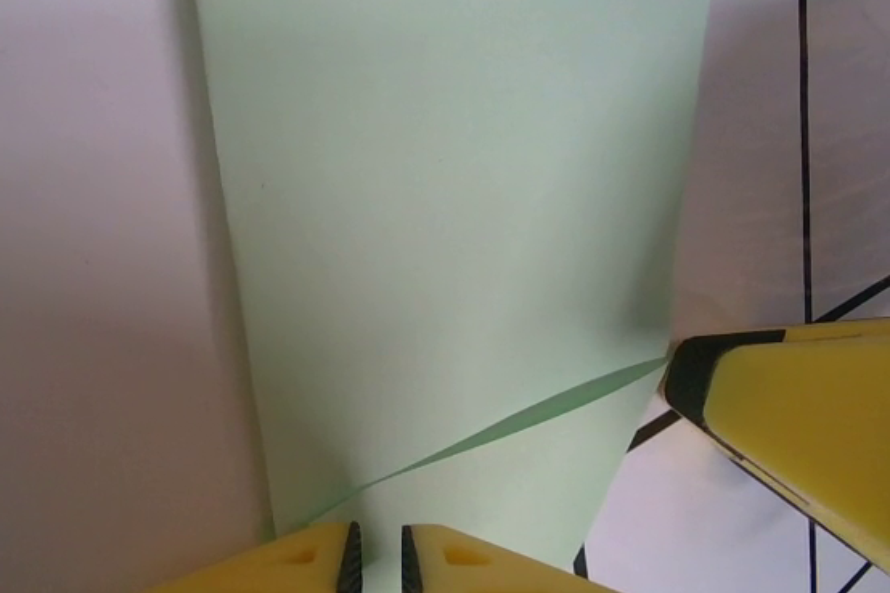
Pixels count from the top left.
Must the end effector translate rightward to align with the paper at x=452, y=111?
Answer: yes
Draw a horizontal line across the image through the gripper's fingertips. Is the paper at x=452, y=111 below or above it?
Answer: Above.
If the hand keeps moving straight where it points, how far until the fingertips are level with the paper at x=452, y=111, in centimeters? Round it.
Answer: About 4 cm.
